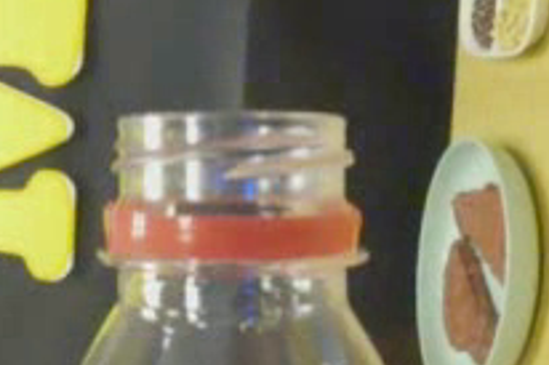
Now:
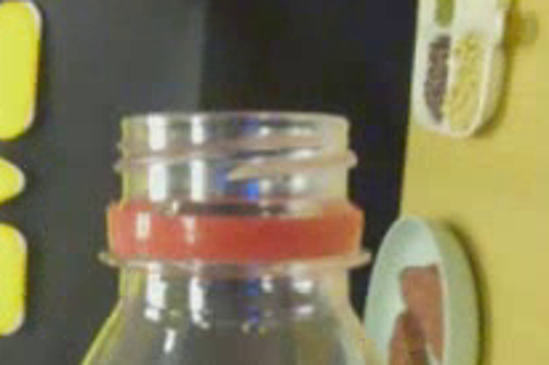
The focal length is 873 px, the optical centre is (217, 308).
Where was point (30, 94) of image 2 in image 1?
[78, 42]
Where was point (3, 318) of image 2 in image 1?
[53, 264]
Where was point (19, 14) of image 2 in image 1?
out of view
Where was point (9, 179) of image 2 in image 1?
[58, 126]
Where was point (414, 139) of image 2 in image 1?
[462, 69]
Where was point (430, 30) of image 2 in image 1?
out of view
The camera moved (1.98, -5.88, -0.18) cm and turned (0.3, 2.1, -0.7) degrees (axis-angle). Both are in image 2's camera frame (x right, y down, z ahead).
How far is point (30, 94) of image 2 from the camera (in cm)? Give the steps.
In image 1: (78, 42)
Lens distortion: too large to triangulate
Depth ≈ 79.1 cm
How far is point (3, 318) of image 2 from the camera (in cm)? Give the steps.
In image 1: (53, 264)
Lens distortion: too large to triangulate
Depth ≈ 82.9 cm
